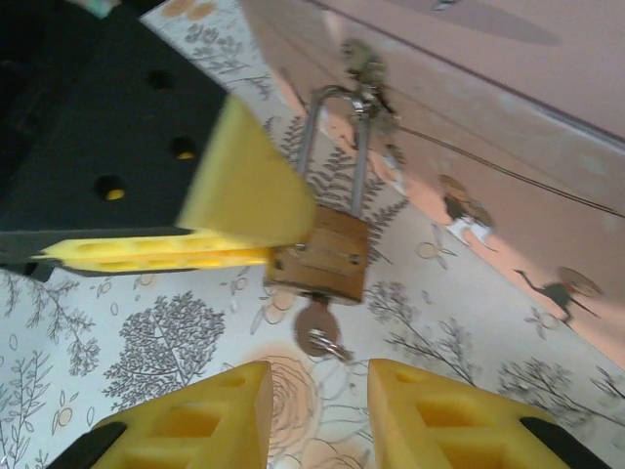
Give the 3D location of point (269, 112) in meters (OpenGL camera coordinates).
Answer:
(-0.030, 0.078, -0.246)

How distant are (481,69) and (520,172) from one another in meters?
0.028

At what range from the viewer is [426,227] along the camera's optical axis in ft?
0.563

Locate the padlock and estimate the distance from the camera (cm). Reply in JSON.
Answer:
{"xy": [319, 257], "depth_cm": 10.8}

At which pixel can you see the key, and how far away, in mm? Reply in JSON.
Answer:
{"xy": [315, 328], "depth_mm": 108}

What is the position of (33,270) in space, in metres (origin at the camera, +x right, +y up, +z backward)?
(-0.090, -0.011, -0.120)

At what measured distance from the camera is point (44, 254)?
86 millimetres

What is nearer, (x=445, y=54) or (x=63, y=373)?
(x=445, y=54)

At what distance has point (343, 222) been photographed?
4.49 inches

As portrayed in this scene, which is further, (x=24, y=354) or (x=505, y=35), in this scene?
(x=24, y=354)

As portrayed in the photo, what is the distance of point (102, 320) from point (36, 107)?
0.474ft

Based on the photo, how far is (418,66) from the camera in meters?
0.104

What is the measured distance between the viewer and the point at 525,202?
0.343 feet

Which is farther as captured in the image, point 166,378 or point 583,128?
point 166,378

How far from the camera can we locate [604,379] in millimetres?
124

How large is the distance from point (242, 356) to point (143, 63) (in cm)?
12.0

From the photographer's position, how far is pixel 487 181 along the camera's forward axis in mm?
113

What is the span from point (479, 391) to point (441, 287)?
0.086m

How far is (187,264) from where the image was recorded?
0.373 ft
